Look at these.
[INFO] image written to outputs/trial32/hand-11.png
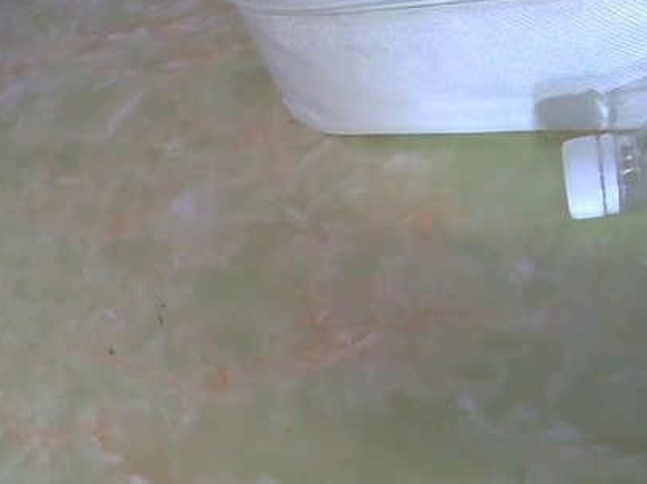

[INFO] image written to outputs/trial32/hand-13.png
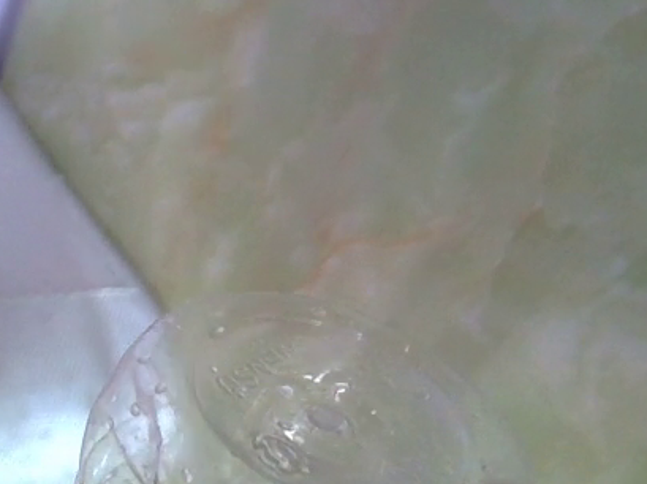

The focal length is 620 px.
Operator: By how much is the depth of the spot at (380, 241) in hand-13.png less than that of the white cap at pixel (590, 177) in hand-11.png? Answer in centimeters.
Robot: 8.9
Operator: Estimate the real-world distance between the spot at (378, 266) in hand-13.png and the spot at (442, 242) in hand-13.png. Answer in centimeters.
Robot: 1.8
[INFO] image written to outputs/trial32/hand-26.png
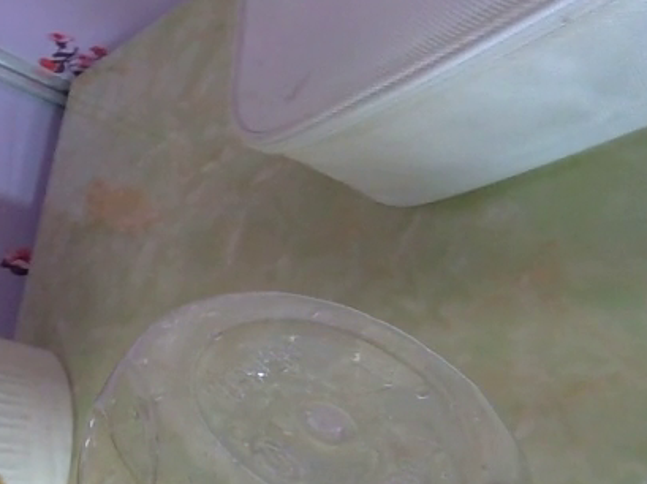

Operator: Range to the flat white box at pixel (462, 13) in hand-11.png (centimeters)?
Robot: 24.3
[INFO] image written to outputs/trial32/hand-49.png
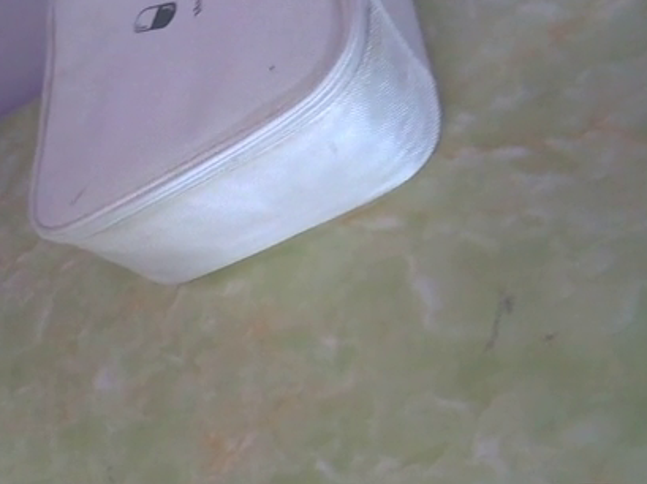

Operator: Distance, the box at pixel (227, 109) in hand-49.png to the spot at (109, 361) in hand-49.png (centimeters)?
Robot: 20.9
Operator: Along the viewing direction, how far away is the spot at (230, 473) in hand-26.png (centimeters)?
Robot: 7.3
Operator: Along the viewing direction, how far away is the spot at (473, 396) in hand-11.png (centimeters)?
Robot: 24.4
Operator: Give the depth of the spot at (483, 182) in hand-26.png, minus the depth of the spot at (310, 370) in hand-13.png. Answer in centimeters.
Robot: 18.2
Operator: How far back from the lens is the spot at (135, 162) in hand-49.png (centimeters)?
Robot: 31.6
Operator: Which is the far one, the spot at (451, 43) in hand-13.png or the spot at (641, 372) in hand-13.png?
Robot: spot at (451, 43) in hand-13.png
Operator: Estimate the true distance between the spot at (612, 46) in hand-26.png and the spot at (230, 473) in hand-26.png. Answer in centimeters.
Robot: 18.4
